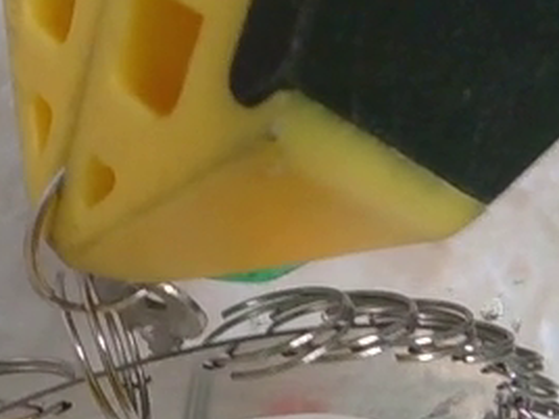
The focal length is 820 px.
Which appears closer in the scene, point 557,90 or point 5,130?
point 557,90

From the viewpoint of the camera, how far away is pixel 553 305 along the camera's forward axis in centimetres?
27.6

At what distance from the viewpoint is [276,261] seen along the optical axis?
3.40 inches

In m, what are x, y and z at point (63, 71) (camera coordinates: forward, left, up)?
(0.079, 0.021, 0.014)

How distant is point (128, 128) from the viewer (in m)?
0.072

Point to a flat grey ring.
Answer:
[332,380]

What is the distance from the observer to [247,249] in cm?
8.2

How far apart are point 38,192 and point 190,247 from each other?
0.019 metres

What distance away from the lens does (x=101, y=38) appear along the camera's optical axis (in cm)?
7.4

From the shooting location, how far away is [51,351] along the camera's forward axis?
26.9 centimetres

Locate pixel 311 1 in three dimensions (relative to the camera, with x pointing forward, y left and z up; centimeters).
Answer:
(5.4, -0.2, 1.4)

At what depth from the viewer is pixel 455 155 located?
7.5 centimetres

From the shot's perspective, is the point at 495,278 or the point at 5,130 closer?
the point at 495,278

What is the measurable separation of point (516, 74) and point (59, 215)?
0.045 metres

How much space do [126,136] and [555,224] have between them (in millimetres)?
246

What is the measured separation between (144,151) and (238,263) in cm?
2.1

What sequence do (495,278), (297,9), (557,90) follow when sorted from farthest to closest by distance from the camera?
(495,278) > (557,90) > (297,9)

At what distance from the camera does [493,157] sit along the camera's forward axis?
0.259 feet
